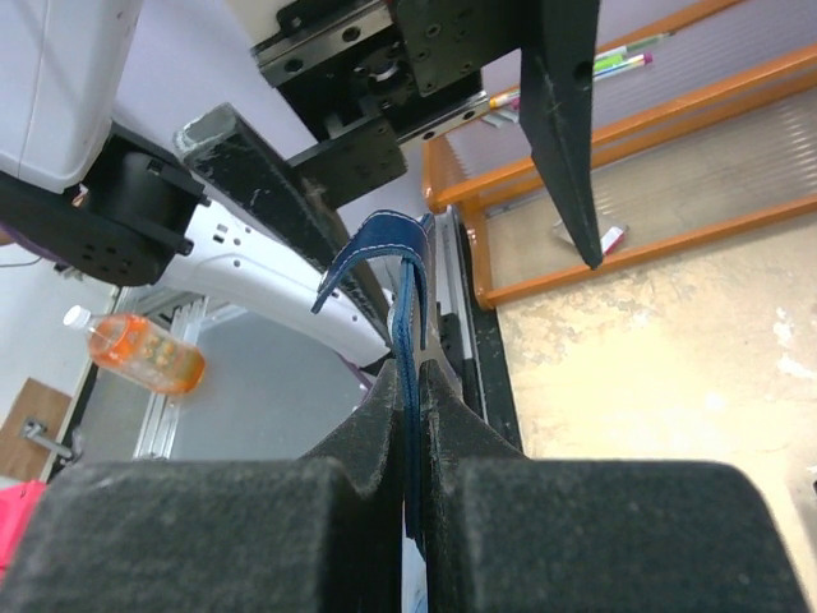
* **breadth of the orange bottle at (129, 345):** 9 centimeters
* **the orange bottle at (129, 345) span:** 21 centimeters
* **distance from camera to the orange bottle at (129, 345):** 72 centimeters
